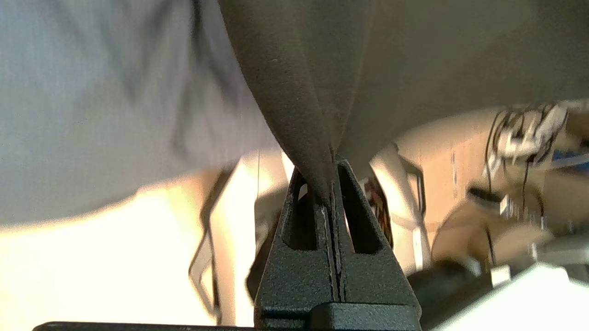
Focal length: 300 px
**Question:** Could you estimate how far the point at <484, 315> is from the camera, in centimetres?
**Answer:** The point at <484, 315> sits about 28.3 cm away.

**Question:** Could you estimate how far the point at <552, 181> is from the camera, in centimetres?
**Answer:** The point at <552, 181> sits about 117.7 cm away.

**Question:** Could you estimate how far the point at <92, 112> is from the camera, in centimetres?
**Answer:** The point at <92, 112> sits about 16.4 cm away.

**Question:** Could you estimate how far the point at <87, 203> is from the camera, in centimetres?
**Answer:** The point at <87, 203> sits about 20.5 cm away.

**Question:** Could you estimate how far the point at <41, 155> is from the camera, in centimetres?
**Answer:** The point at <41, 155> sits about 16.6 cm away.

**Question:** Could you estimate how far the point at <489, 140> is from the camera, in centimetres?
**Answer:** The point at <489, 140> sits about 113.4 cm away.

